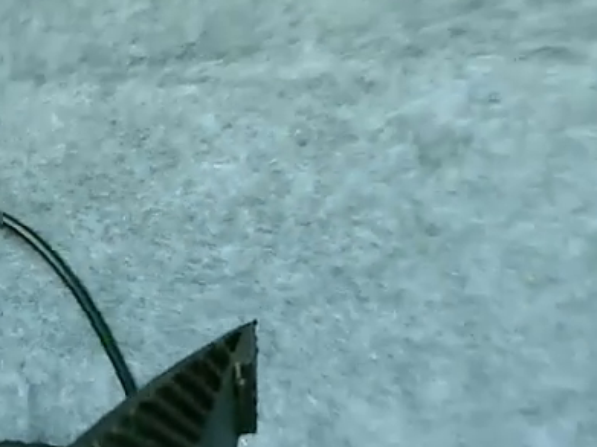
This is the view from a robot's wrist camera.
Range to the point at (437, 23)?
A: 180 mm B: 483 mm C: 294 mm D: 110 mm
A: 180 mm
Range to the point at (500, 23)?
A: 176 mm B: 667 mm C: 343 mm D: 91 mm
A: 176 mm
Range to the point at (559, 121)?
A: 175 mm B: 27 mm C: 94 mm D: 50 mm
A: 175 mm
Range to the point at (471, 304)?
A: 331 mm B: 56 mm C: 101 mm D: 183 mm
D: 183 mm
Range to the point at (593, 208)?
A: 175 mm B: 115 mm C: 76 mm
A: 175 mm
